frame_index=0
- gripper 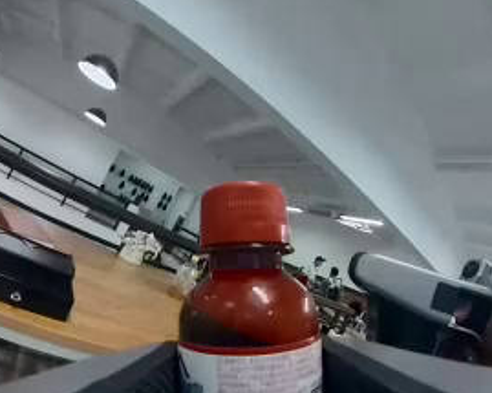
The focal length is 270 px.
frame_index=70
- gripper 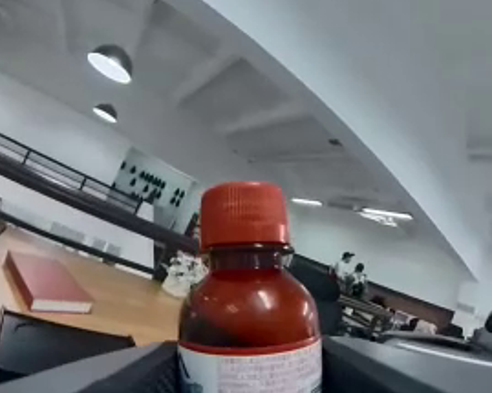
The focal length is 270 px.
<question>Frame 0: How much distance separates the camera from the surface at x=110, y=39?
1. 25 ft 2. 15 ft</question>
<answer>2</answer>
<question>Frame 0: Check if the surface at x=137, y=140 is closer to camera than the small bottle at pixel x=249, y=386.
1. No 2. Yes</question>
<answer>1</answer>
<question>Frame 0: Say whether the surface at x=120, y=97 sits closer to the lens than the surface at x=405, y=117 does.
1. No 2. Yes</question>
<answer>1</answer>
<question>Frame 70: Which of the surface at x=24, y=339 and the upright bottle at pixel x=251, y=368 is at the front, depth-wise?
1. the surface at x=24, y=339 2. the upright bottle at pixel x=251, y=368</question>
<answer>2</answer>
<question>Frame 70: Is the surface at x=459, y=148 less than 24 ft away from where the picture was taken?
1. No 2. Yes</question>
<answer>2</answer>
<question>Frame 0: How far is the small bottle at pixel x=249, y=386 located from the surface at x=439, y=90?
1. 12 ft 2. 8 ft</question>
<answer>1</answer>
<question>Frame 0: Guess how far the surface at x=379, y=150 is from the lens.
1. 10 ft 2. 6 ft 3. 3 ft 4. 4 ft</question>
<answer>1</answer>
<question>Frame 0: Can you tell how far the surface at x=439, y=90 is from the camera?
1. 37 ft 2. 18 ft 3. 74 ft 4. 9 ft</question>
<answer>4</answer>
